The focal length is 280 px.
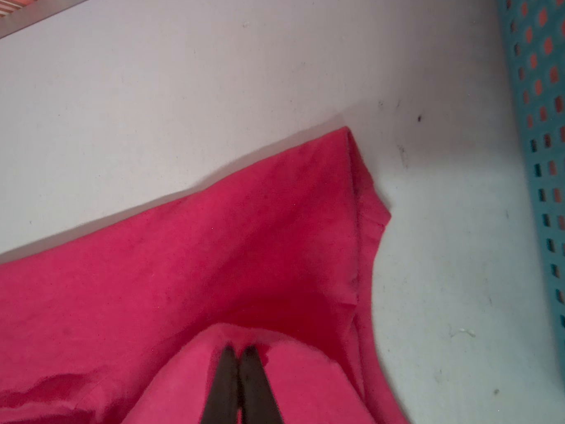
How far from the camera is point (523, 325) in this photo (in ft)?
0.536

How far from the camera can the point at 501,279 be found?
0.165 metres

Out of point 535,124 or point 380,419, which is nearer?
point 535,124

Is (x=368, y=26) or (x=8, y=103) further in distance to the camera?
(x=8, y=103)

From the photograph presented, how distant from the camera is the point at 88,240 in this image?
0.203m

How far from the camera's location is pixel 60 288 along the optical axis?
209 millimetres

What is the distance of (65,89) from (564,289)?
1.116ft

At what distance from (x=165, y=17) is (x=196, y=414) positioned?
0.878 feet

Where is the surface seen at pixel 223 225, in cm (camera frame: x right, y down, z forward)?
(-4.1, 0.8, 18.4)

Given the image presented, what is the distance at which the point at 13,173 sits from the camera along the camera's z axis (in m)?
0.221

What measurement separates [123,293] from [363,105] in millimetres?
209

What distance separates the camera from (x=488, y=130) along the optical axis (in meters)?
0.164

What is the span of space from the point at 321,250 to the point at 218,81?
0.129 metres

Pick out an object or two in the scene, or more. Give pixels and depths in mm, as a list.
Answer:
- shirt [155,277]: 196 mm

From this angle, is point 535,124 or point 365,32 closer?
point 535,124

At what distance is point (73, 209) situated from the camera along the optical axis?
0.211 metres

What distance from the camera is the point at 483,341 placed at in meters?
0.167

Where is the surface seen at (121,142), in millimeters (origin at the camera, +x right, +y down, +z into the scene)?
(-128, -52, 202)
